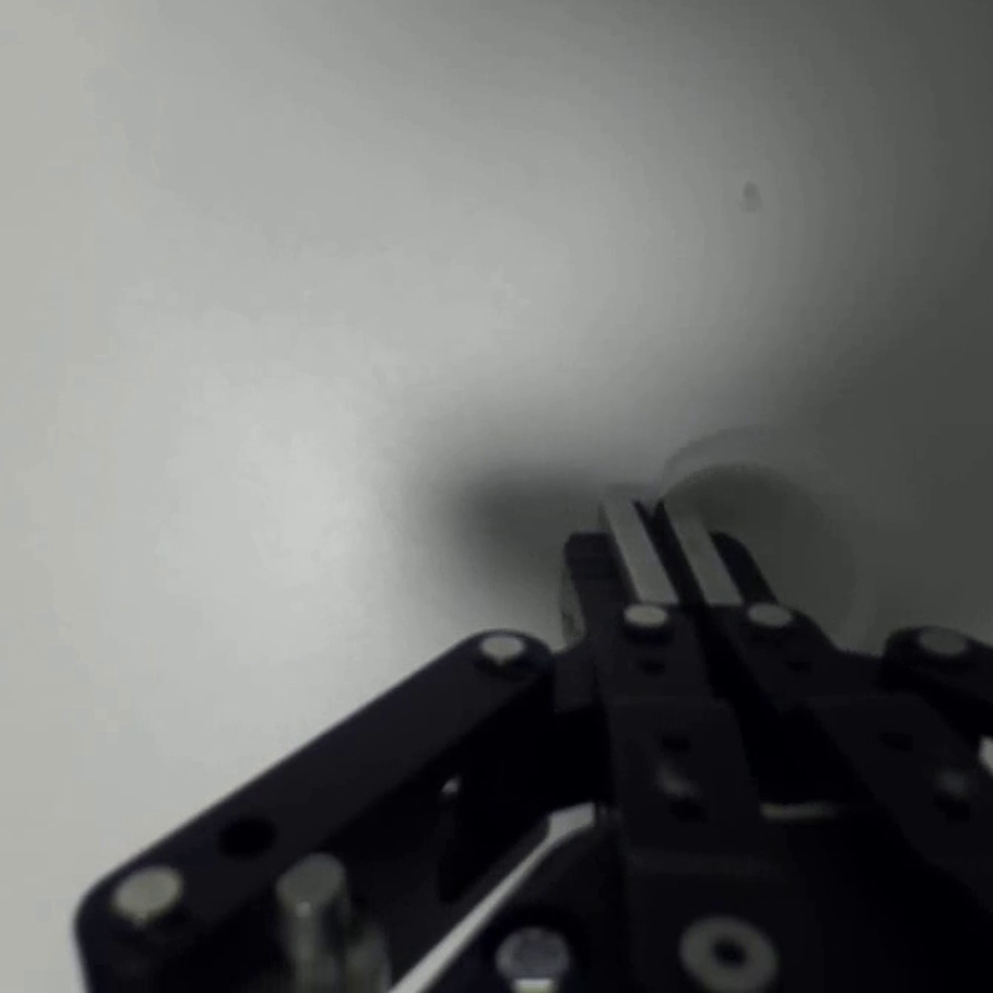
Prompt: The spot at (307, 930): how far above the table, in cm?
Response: It's 9.5 cm up.

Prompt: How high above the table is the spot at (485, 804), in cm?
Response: Its height is 6.7 cm.

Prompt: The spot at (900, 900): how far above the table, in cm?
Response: Its height is 9.1 cm.

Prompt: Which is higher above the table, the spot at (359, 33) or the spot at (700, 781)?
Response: It's the spot at (700, 781).

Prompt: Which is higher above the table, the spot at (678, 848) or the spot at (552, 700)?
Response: It's the spot at (678, 848).

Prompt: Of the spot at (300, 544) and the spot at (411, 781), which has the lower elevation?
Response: The spot at (300, 544) is lower.

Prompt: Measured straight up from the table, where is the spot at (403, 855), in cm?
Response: It's 7.9 cm up.

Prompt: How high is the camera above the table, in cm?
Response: It's 16.8 cm up.

